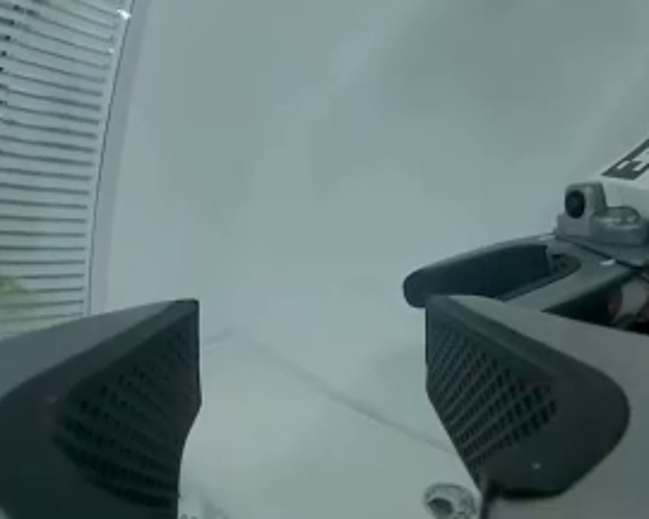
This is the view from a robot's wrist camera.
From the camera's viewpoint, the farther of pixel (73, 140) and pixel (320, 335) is pixel (320, 335).
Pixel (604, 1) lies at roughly 309 mm from the camera.
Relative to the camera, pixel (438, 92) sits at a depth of 488 mm.
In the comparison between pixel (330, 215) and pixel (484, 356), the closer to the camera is pixel (484, 356).
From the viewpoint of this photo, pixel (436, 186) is 523 mm away.
